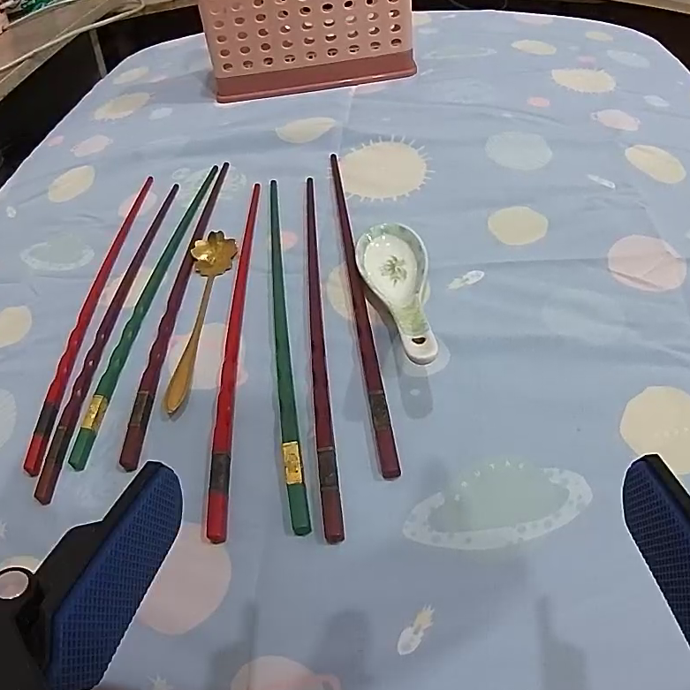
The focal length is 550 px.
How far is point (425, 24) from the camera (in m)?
0.568
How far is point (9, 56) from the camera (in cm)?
47.7
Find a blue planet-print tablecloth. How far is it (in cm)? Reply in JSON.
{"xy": [578, 339], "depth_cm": 25.7}
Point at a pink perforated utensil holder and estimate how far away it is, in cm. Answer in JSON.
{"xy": [305, 9], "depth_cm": 40.5}
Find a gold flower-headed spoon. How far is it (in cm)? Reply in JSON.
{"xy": [193, 322], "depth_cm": 27.6}
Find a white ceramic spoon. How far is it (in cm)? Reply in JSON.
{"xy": [396, 276], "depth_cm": 28.9}
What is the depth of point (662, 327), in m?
0.258
